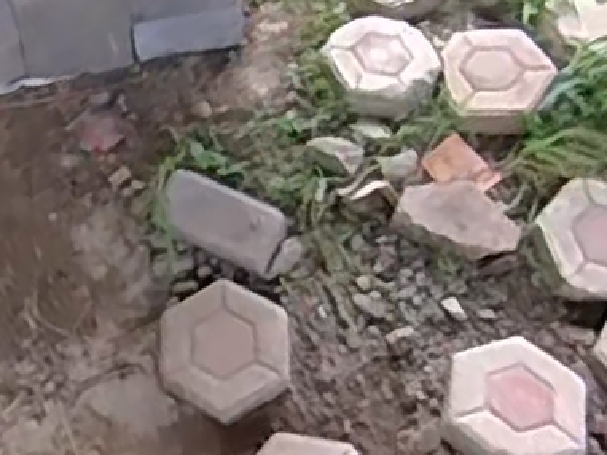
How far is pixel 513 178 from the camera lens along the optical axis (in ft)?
5.828

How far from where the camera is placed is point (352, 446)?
1.532 meters

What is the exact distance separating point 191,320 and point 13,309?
0.304 meters

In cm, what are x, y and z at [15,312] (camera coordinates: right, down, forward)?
(-47.8, 14.1, 164.9)

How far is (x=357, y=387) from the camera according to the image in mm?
1606

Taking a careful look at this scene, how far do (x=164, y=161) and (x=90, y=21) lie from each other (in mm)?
296

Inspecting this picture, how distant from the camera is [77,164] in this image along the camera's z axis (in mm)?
1706

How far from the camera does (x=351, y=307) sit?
166.7 centimetres

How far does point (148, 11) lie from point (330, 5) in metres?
0.348

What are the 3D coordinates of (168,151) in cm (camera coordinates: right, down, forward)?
(-23.5, -13.0, 173.3)

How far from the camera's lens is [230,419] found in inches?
61.92

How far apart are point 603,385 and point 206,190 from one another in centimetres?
68.9

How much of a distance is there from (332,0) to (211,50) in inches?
9.77

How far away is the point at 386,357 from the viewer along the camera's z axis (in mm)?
1634

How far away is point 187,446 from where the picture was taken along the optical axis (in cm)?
156.3

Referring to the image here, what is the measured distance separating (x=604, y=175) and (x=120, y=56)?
0.878 meters

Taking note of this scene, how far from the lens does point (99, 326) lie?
5.390ft

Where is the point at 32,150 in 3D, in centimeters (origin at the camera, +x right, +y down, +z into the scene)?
(-48.9, -13.9, 179.7)
